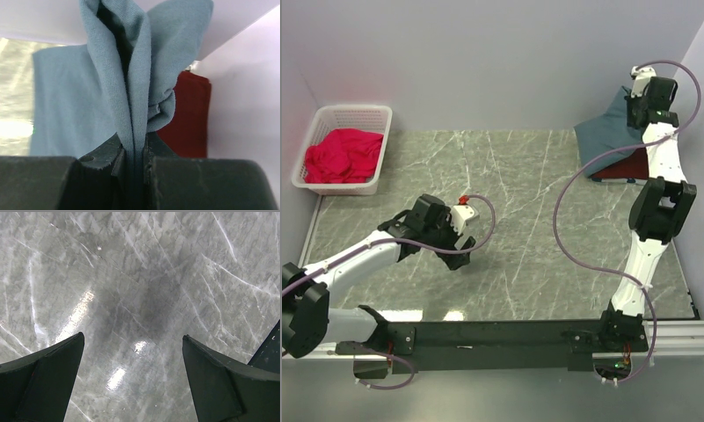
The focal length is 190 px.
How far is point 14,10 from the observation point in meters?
0.256

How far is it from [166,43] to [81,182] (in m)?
0.093

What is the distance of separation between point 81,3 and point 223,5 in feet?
0.664

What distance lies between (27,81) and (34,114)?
0.063 metres

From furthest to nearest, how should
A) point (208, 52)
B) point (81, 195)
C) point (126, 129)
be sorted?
point (208, 52) → point (126, 129) → point (81, 195)

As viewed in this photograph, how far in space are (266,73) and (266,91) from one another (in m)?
0.023

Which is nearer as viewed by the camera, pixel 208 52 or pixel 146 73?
pixel 146 73

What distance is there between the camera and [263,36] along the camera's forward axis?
238mm

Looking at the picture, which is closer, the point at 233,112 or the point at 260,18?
the point at 260,18

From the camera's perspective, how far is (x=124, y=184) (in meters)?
0.073

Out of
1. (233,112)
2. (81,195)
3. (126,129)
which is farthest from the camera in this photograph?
(233,112)

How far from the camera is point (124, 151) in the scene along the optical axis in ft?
0.285

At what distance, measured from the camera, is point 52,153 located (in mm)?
269

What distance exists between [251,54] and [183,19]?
0.197 metres

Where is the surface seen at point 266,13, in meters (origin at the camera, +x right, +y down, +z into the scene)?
(0.163, -0.118, 0.235)

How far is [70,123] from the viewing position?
25.1 centimetres

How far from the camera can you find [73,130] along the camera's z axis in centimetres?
24.6

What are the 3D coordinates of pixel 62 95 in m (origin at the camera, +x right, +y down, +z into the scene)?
(-0.107, -0.014, 0.264)

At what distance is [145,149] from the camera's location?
8.8 centimetres

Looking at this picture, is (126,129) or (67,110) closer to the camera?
(126,129)

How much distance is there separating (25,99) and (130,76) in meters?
0.287

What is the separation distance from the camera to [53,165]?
3.4 centimetres

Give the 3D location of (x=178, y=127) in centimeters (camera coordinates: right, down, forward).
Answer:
(6.9, 4.0, 33.8)
